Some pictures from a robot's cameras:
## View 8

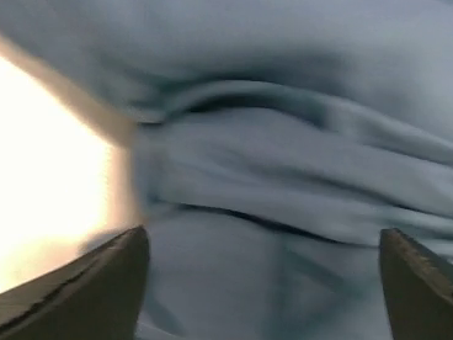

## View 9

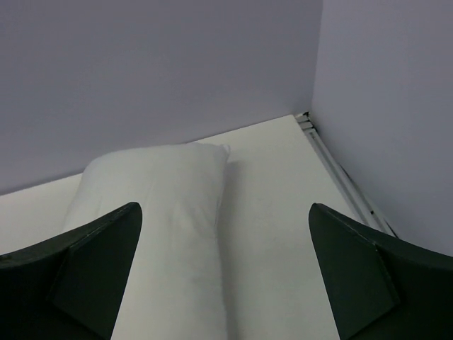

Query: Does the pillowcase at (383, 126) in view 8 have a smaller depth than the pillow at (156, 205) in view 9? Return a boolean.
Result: True
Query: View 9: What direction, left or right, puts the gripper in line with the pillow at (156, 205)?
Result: Left
